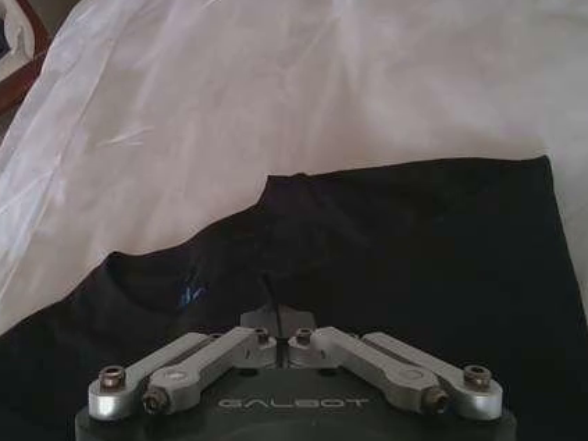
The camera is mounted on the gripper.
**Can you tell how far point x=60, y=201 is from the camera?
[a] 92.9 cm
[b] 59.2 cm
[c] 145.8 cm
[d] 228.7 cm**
b

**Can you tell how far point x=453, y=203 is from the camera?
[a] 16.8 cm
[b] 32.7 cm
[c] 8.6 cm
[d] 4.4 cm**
b

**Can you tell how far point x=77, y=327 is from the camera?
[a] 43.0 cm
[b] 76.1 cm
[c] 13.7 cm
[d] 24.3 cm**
a

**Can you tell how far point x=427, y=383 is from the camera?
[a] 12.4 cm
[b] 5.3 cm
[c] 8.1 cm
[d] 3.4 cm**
a

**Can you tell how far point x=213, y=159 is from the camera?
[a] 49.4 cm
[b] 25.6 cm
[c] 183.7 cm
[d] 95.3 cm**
a

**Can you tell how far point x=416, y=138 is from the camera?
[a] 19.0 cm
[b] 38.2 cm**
b

